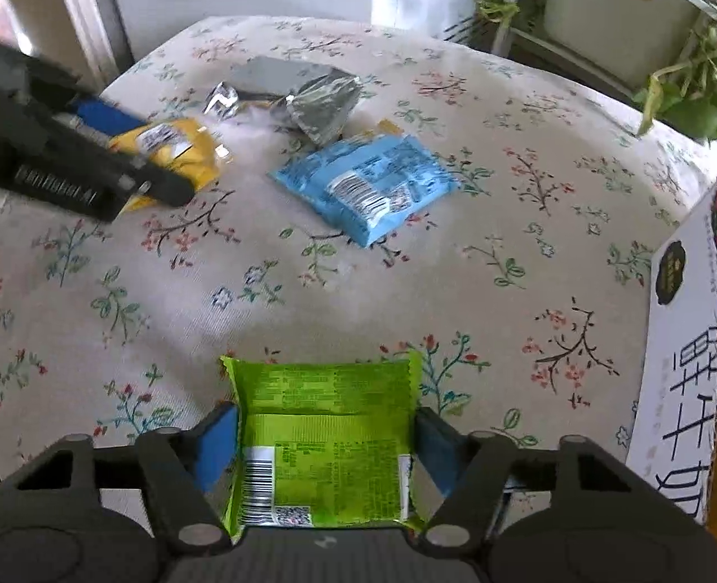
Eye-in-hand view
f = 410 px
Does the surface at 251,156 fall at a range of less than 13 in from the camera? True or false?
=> True
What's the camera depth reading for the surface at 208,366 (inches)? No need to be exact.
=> 6 in
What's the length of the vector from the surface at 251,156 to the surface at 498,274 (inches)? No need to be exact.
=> 6 in
